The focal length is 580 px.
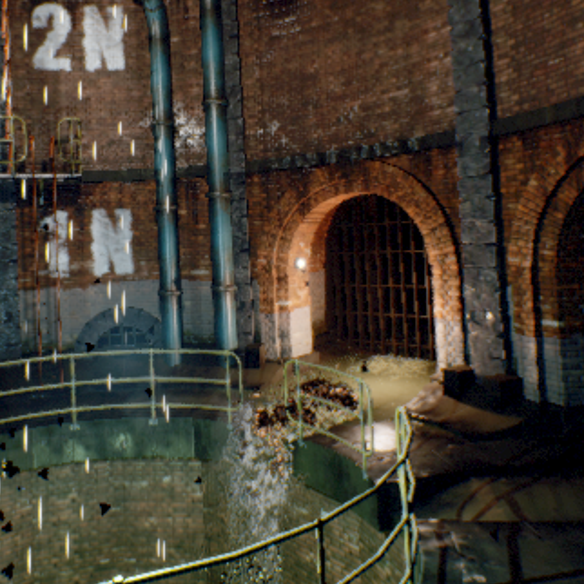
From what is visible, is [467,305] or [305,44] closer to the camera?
[467,305]

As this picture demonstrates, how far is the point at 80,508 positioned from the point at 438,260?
802 cm

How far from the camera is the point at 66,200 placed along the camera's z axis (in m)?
13.1

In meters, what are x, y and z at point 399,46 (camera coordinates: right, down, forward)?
(2.09, -4.90, 11.47)

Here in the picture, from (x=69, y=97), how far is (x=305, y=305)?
7.56 metres

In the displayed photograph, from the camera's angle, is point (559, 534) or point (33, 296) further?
point (33, 296)

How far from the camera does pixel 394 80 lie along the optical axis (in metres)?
11.6

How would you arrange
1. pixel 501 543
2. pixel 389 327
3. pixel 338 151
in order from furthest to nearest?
pixel 389 327 > pixel 338 151 > pixel 501 543

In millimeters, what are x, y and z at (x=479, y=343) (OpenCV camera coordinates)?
(3104, 794, 10877)

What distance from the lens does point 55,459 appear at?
10.2 metres

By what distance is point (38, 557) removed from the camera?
414 inches

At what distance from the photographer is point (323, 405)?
476 inches

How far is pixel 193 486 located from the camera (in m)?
11.0

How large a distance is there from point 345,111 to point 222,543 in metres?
8.77

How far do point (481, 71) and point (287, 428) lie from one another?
23.2ft

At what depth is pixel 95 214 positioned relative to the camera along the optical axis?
13.3 m

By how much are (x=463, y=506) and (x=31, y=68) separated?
12165 mm

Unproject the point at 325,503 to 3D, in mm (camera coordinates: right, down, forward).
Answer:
(421, 3212, 9776)

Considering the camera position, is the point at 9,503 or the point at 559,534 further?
the point at 9,503

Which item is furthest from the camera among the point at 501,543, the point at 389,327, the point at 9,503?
the point at 389,327

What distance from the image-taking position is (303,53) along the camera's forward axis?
1263cm

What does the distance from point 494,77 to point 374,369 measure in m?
7.56

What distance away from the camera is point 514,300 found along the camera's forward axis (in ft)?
33.8
